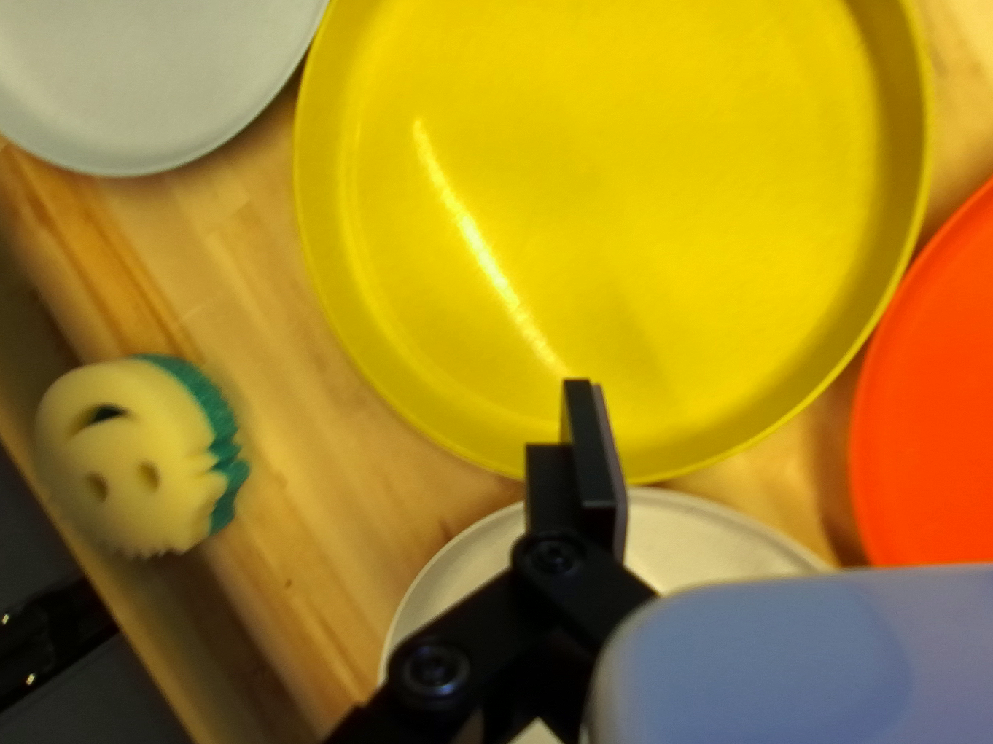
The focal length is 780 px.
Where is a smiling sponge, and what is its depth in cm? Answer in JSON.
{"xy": [143, 468], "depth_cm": 38.8}
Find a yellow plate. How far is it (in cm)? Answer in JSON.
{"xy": [610, 175], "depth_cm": 32.3}
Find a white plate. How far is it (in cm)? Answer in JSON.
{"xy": [114, 83], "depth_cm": 38.0}
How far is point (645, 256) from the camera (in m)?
0.326
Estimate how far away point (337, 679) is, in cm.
43.0
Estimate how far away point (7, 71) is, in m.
0.394
